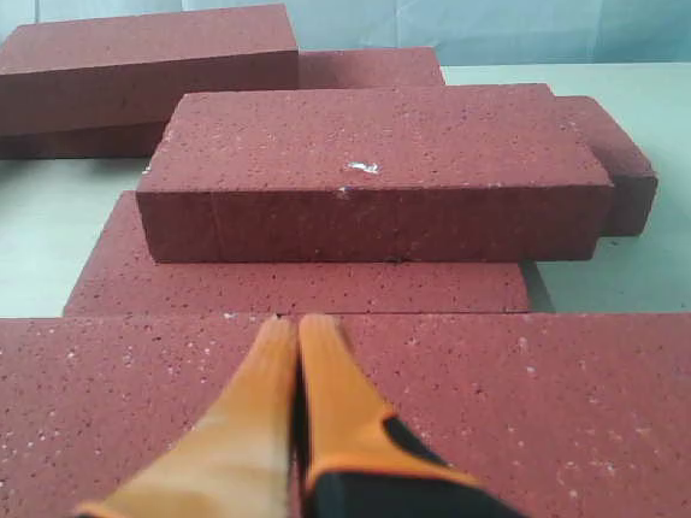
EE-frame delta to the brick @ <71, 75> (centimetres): left: 16; up: 1; forward: 34
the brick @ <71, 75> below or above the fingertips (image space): above
